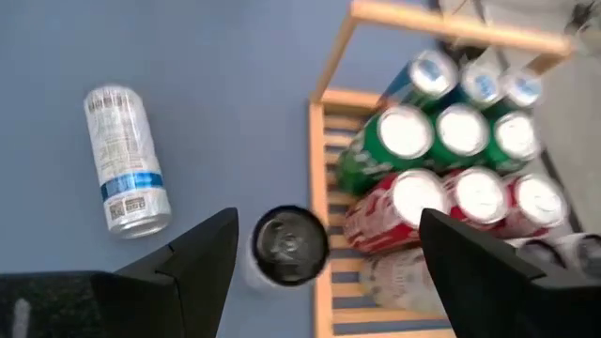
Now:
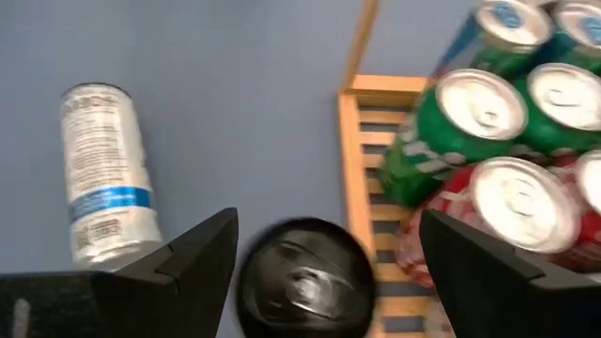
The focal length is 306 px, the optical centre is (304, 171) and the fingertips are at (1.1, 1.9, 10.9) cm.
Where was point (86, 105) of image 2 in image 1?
[109, 104]
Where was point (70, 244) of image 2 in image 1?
[105, 215]
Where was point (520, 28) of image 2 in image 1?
[435, 80]
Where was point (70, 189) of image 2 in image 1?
[102, 172]
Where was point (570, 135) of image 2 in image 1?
[458, 157]
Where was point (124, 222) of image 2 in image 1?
[146, 199]
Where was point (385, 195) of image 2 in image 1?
[339, 186]
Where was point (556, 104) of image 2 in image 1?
[453, 135]
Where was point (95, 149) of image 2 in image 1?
[119, 142]
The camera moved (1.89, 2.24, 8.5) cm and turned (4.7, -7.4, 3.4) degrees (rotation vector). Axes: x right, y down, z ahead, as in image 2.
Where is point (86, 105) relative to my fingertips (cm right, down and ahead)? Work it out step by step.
Match in image 1: (109, 104)
Lens distortion: small
With the camera's turn undone = (109, 104) rotated by (-4.7, 7.4, -3.4) degrees = (160, 143)
Disparity in x = 160 - 86 = 74 px
Pixels from centre = 160 - 304 = -144 px
Depth = (focal length * move right - pixels from centre * move ahead) / disparity = (306 * 1.89 - (-144) * 8.5) / 74 = (578.34 - (-1224)) / 74 = 1802.34 / 74 = 24.4 cm
Right of the camera: about -17.6 cm
Down from the camera: about -5.3 cm
From the fingertips = (right, down, depth) - fingertips = (-17.6, -5.3, 24.4) - (1.1, 1.9, 10.9) = (-18.7, -7.2, 13.5) cm
Would the fingertips close on that exact spot? no
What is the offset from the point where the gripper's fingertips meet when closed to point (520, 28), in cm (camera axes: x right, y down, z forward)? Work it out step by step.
Match in image 1: (435, 80)
Lens distortion: small
With the camera's turn undone = (435, 80) rotated by (-4.7, 7.4, -3.4) degrees = (476, 93)
Disparity in y = 93 - 28 = 65 px
Pixels from centre = 93 - 171 = -78 px
Depth = (focal length * move down - pixels from centre * move ahead) / disparity = (306 * 2.24 - (-78) * 8.5) / 65 = (685.44 - (-663)) / 65 = 1348.44 / 65 = 20.7 cm
Right of the camera: about 14.8 cm
Down from the camera: about -9.9 cm
From the fingertips = (right, down, depth) - fingertips = (14.8, -9.9, 20.7) - (1.1, 1.9, 10.9) = (13.7, -11.8, 9.8) cm
Would the fingertips close on that exact spot? no
